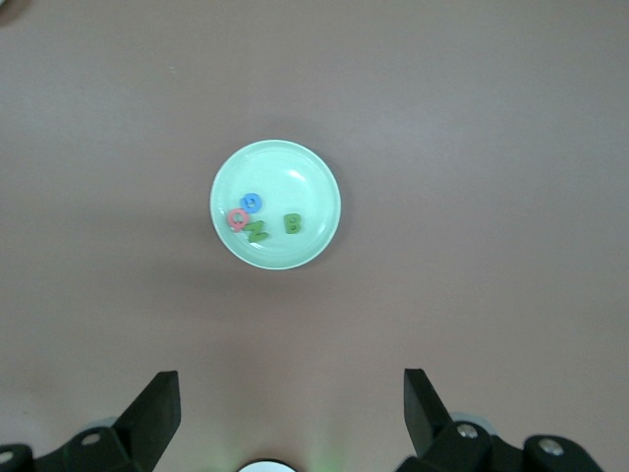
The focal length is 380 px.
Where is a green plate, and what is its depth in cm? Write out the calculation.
Position in the image: (273, 196)
Edges: (229, 158), (321, 251)
Span in pixels = sqrt((321 - 229)**2 + (251 - 158)**2) = 131 px
True span ~ 19.9 cm
Distance = focal length * true span / span in pixels = 380 * 19.9 / 131 = 57.7 cm
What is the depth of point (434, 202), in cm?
59.6
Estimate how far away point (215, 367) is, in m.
0.658
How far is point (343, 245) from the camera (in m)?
0.614
